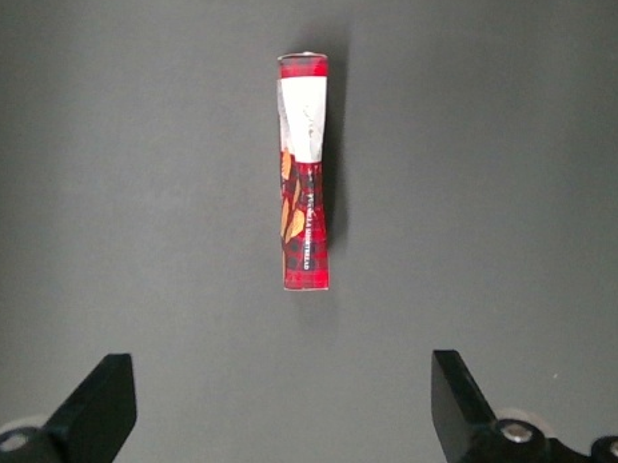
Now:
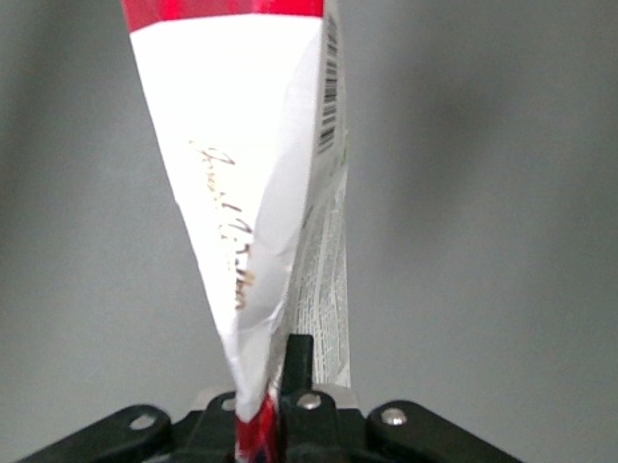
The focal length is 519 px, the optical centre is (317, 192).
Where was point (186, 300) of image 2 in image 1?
[178, 294]
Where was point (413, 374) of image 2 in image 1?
[411, 313]
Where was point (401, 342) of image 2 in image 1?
[391, 285]
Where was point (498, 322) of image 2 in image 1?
[480, 244]
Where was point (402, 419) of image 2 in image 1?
on the gripper
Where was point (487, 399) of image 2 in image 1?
[489, 320]
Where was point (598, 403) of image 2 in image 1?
[596, 299]
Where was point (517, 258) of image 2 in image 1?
[482, 178]
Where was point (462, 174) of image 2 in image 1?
[408, 109]
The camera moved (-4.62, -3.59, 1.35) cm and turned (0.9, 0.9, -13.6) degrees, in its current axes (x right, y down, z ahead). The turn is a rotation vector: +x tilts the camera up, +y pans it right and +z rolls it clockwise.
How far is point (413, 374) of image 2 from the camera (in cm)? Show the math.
In image 1: (411, 313)
Lens distortion: small
With the camera's turn undone = (411, 313) rotated by (-0.9, -0.9, 13.6) degrees = (371, 339)
Parallax in x = 371 - 413 = -42 px
Pixels from centre = 371 - 317 = 54 px
Depth = (focal length * move right - pixels from centre * move ahead) / parallax = (519 * (-4.62) - 54 * 1.35) / (-42) = (-2397.78 - 72.9) / (-42) = -2470.68 / (-42) = 58.8 cm
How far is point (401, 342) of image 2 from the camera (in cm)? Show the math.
In image 1: (391, 285)
Lens distortion: small
With the camera's turn undone = (391, 285) rotated by (-0.9, -0.9, 13.6) degrees = (358, 307)
Parallax in x = 358 - 401 = -43 px
Pixels from centre = 358 - 317 = 41 px
Depth = (focal length * move right - pixels from centre * move ahead) / parallax = (519 * (-4.62) - 41 * 1.35) / (-43) = (-2397.78 - 55.35) / (-43) = -2453.13 / (-43) = 57.0 cm
